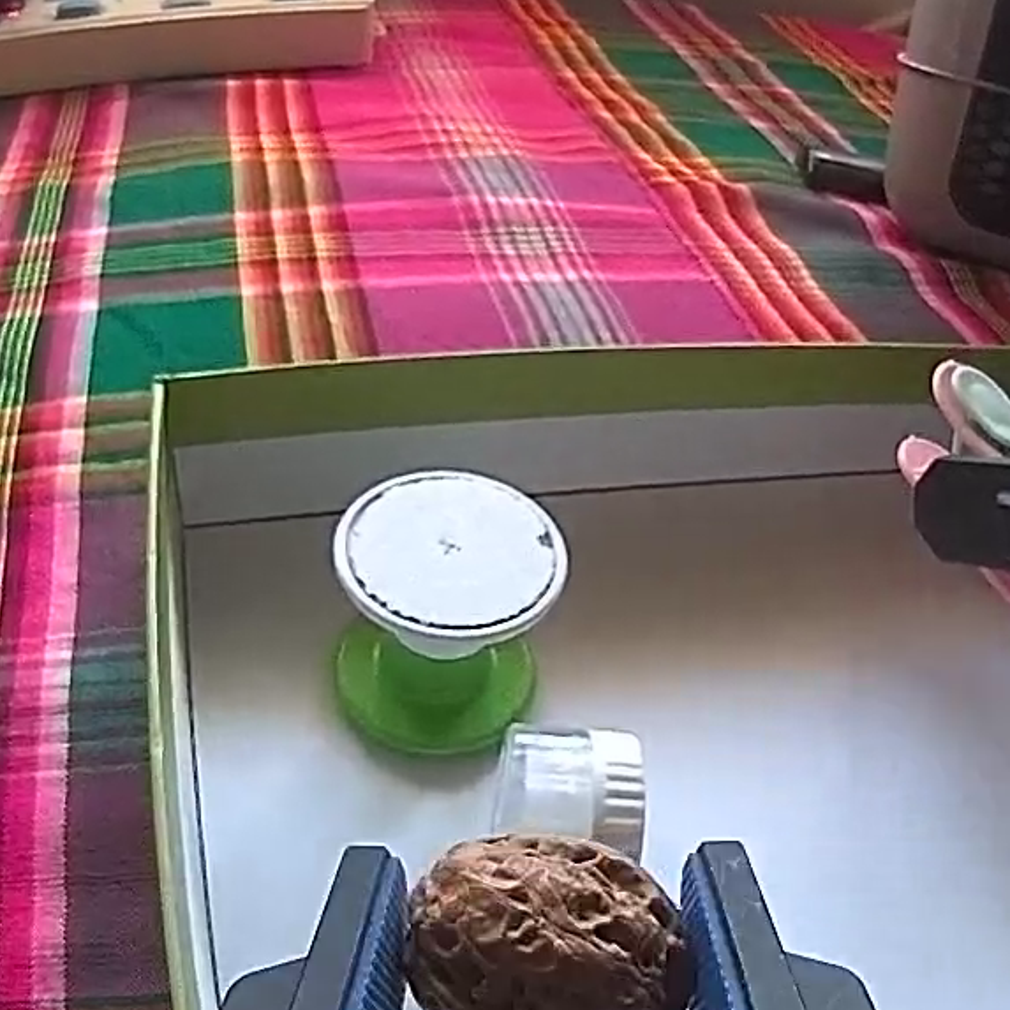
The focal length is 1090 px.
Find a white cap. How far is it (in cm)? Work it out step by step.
Location: (563, 781)
Opposite edges: (500, 774), (646, 797)
Span in the image = √((646 - 500)² + (797 - 774)²) = 148 px
Physical span ≈ 1.9 cm
Distance from the camera = focal length · physical span / span in the image = 1090 · 1.9 / 148 = 14.0 cm
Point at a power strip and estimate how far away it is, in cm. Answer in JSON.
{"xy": [279, 9], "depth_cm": 34.3}
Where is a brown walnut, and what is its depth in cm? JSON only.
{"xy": [543, 956], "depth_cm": 10.1}
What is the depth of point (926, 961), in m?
0.155
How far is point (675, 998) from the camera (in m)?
0.104
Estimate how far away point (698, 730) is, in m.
0.181
